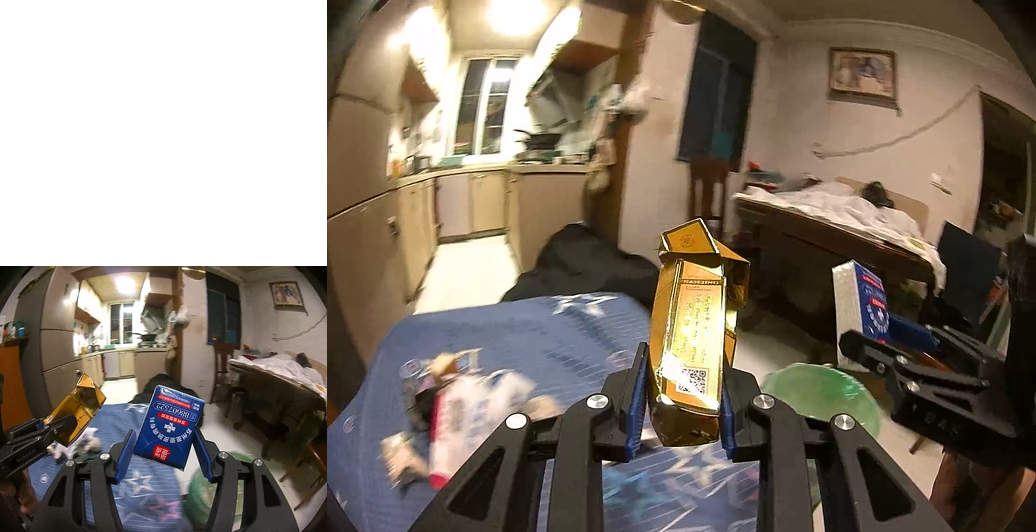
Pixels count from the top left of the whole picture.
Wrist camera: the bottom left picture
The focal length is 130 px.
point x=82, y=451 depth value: 31.5 cm
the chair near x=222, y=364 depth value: 165.2 cm
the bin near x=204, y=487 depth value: 31.1 cm
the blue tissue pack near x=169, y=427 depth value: 10.6 cm
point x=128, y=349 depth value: 293.2 cm
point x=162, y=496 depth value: 23.7 cm
